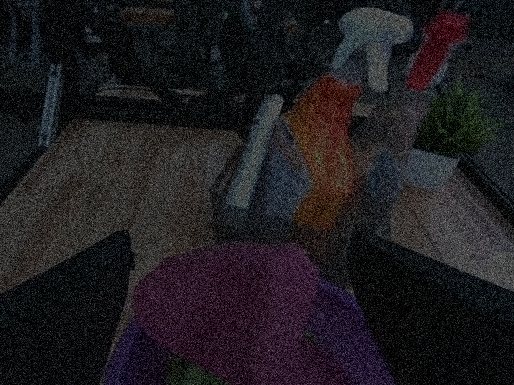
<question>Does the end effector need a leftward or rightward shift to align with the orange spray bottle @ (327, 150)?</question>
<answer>right</answer>
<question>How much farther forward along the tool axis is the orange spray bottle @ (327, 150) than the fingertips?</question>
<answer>0.233 m</answer>
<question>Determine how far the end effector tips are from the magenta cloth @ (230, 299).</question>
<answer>0.097 m</answer>
